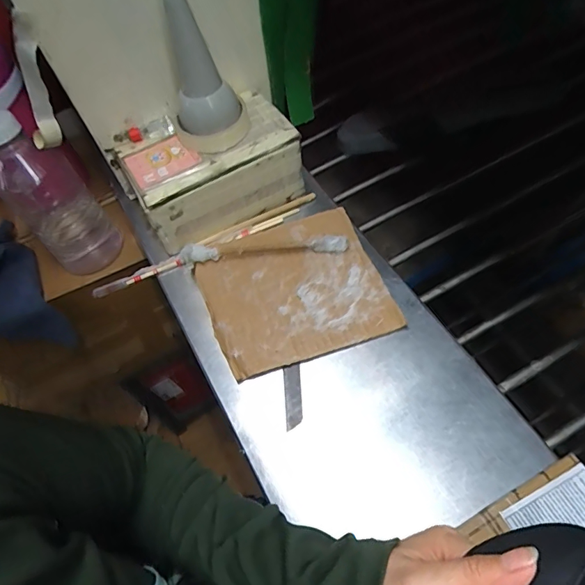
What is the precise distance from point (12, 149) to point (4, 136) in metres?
0.016

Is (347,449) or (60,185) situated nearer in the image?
(347,449)

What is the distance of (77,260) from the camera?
627 mm

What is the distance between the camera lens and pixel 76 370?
768 millimetres

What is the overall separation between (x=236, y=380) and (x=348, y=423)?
117mm

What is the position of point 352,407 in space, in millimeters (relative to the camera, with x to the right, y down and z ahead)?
(58, 110, 424)

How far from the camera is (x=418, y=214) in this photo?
0.706 m

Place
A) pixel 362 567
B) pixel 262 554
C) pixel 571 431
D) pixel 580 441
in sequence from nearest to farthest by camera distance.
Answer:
pixel 362 567 < pixel 262 554 < pixel 571 431 < pixel 580 441

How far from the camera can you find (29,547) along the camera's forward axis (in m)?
0.178

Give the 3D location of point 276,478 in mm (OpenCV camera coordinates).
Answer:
(-15, 167, 396)

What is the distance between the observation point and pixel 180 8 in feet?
1.384

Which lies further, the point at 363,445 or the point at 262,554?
the point at 363,445

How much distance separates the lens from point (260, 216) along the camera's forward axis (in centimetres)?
54.7

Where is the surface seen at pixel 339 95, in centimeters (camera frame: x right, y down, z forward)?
(8.1, -33.7, 75.7)

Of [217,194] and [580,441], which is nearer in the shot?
[217,194]

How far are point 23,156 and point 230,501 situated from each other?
0.438 m

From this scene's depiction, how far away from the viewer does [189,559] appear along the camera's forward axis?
0.983 ft

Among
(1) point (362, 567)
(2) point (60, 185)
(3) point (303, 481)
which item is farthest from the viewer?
(2) point (60, 185)

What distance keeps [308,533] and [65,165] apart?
0.495 m

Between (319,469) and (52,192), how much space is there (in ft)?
1.602

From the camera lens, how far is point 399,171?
2.074 feet

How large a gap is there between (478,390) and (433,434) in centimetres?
6.4

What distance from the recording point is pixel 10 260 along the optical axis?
622 millimetres
